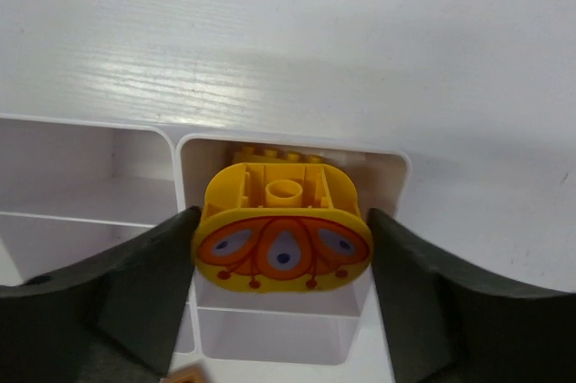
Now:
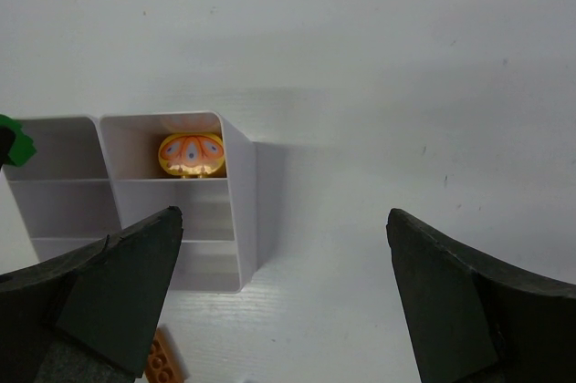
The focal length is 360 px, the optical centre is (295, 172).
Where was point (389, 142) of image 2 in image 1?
[524, 163]
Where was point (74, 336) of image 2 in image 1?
on the gripper
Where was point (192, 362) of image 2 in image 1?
out of view
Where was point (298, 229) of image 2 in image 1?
hidden
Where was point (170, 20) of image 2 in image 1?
out of view
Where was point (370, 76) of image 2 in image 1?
[518, 68]
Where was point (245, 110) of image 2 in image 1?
[337, 94]
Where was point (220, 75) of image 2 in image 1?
[306, 34]
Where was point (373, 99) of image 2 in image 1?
[516, 102]
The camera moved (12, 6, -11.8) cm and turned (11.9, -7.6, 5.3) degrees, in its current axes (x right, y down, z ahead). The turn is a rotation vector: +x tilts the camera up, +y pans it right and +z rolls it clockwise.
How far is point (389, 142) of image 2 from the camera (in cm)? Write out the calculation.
In image 1: (524, 163)
Lens distortion: small
Corrected for the turn = (524, 163) rotated by (-11.9, 7.6, -5.3) degrees = (602, 215)
Parallax in x = 602 − 389 = 213 px
Pixels from centre = 602 − 295 = 307 px
Depth = (focal length × move right − pixels from centre × move ahead) ÷ parallax = (360 × 12 − 307 × (-11.8)) ÷ 213 = (4320 − (-3622.6)) ÷ 213 = 7942.6 ÷ 213 = 37.3 cm
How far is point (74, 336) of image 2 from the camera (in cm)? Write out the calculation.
In image 1: it moves with the camera, so can't triangulate
Depth ≈ 7.9 cm
